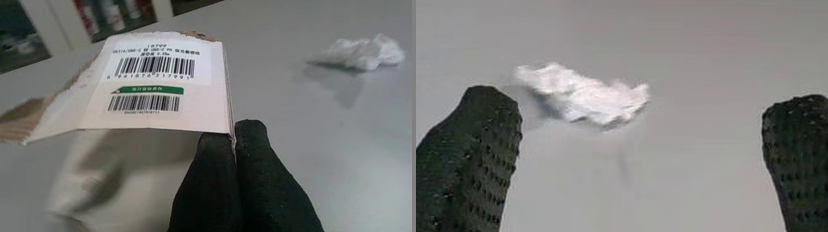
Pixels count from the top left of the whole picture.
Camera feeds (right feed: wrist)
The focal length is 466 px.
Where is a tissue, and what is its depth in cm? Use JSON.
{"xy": [584, 93], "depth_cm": 33.0}
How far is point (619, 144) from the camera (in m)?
0.305
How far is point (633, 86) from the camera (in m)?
0.375
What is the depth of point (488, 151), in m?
0.083
